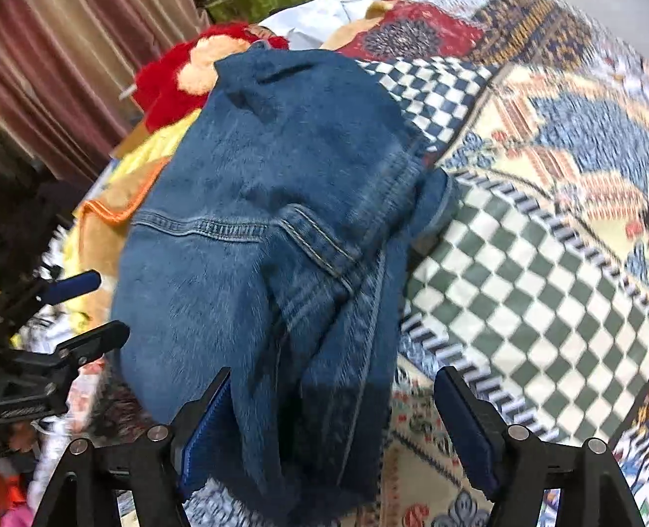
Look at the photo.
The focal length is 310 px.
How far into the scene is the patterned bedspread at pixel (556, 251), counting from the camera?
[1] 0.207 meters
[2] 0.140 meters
[2]
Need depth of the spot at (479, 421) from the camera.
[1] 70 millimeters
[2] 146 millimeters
[1]
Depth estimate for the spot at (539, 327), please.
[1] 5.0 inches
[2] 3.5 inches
[1]
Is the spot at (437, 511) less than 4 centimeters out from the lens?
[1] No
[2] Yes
[1]
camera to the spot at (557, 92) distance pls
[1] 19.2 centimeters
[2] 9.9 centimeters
[1]
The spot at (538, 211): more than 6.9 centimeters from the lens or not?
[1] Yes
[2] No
[1]
